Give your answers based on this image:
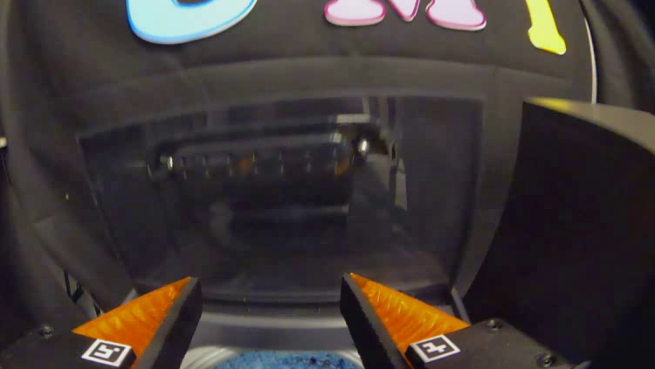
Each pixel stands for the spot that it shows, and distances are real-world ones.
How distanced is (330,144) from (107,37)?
551 millimetres

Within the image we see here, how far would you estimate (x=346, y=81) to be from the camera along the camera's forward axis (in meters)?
0.508

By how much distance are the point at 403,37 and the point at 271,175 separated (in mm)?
405

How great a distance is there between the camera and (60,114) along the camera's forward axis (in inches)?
17.76

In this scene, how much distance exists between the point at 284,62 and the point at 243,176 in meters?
0.261

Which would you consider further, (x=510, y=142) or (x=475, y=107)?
(x=510, y=142)

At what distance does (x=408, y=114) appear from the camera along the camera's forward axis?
51.0 cm

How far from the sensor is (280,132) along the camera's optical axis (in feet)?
1.669

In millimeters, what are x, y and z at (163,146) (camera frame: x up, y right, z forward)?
(86, -324, 500)

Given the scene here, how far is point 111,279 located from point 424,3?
3.999ft

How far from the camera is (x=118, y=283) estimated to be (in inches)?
27.78

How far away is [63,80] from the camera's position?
0.415 metres

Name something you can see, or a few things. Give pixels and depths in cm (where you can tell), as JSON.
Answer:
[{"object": "black cloth wall", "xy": [55, 64], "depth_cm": 38.8}, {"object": "washing machine lid", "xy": [282, 195]}, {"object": "dark boxy block", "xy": [579, 230]}]

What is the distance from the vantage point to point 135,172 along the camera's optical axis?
0.511 m

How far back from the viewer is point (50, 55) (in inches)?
14.67

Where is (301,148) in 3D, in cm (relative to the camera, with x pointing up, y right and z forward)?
(7.5, -4.6, 51.4)

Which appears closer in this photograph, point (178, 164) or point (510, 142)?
point (178, 164)
